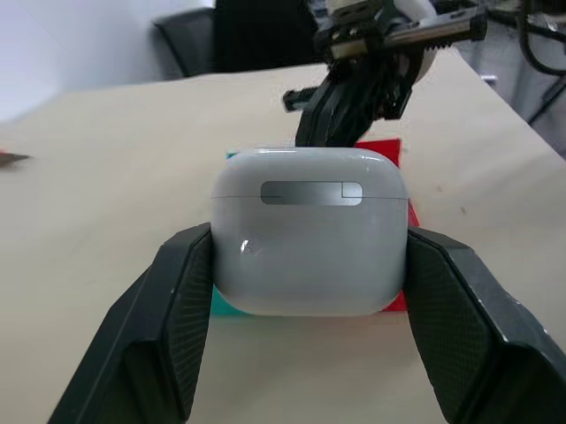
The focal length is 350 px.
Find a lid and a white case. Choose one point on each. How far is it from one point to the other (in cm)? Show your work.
Lid: at (252, 168), depth ≈ 8.7 cm
White case: at (309, 223), depth ≈ 8.7 cm
Gap across the image ≈ 2.0 cm
Depth gap = 8.7 - 8.7 = 0.0 cm
Total distance = √(gap across the image² + depth gap²) = √(2.0² + 0.0²) = 2.0 cm
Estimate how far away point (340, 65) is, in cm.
19.1
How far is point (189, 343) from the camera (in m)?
0.07
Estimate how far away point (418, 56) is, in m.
0.19
